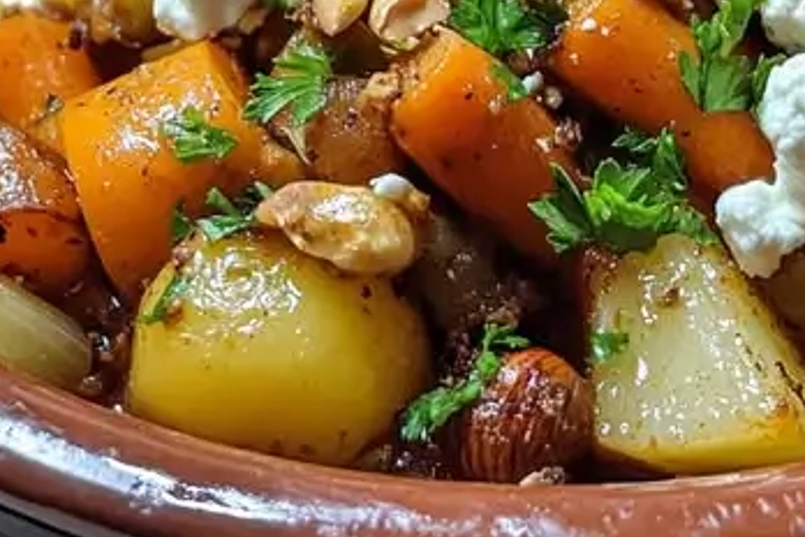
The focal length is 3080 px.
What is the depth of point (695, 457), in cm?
37.4
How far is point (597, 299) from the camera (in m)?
0.39
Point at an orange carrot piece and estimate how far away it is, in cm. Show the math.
Location: (149, 160)
Opposite edges: (95, 246), (230, 56)
Span in pixels = √((230 − 95)² + (246 − 56)²) = 233 px
Physical span ≈ 3.0 cm
Depth = focal length × physical span ÷ span in pixels = 3080 × 3.0 ÷ 233 = 39.7 cm
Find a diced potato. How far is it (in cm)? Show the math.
Location: (276, 350)
Opposite edges: (135, 329), (429, 373)
Span in pixels = √((429 − 135)² + (373 − 329)²) = 297 px
Physical span ≈ 3.7 cm
Depth = focal length × physical span ÷ span in pixels = 3080 × 3.7 ÷ 297 = 38.4 cm
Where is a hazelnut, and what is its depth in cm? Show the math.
Location: (526, 420)
Opposite edges: (461, 473), (579, 376)
Span in pixels = √((579 − 461)² + (473 − 376)²) = 153 px
Physical span ≈ 1.9 cm
Depth = focal length × physical span ÷ span in pixels = 3080 × 1.9 ÷ 153 = 38.2 cm
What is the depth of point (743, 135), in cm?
39.4
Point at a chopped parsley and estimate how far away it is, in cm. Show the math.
Location: (623, 202)
Opposite edges: (537, 216), (685, 190)
Span in pixels = √((685 − 537)² + (216 − 190)²) = 150 px
Physical span ≈ 1.9 cm
Depth = focal length × physical span ÷ span in pixels = 3080 × 1.9 ÷ 150 = 39.0 cm
